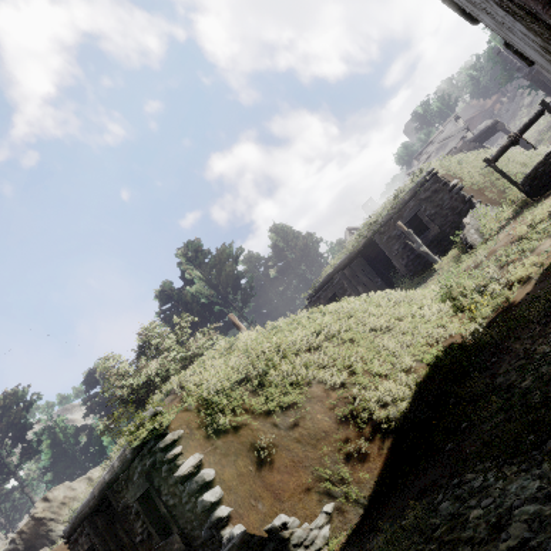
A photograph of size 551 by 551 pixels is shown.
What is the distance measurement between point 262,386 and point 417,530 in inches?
145

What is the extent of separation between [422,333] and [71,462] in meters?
42.8

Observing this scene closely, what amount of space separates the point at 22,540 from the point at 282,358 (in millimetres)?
20381

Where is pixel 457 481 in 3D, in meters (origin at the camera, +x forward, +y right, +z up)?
(4.79, 1.99, -2.28)

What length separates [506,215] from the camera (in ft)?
47.5

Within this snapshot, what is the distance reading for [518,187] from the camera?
14131 millimetres

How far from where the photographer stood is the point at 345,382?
7.59 meters

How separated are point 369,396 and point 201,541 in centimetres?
347

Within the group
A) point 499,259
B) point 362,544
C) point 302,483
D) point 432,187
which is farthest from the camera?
point 432,187

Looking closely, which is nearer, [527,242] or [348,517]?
[348,517]

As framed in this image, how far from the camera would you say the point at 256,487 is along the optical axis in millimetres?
6131

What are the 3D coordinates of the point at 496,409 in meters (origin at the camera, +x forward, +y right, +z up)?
(5.72, 2.82, -1.74)

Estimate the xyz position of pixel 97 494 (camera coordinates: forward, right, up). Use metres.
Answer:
(9.07, -3.78, -4.68)

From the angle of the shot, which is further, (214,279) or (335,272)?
(214,279)

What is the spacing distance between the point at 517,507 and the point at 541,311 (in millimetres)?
4436

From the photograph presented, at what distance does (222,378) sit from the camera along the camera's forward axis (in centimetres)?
749

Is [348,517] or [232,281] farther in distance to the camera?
[232,281]

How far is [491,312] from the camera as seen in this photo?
353 inches

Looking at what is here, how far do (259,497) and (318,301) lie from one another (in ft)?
55.0

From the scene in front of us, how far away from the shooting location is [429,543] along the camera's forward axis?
406cm

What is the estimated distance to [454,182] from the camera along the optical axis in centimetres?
1702

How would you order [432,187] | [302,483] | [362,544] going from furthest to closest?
[432,187], [302,483], [362,544]

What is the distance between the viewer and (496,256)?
11789mm
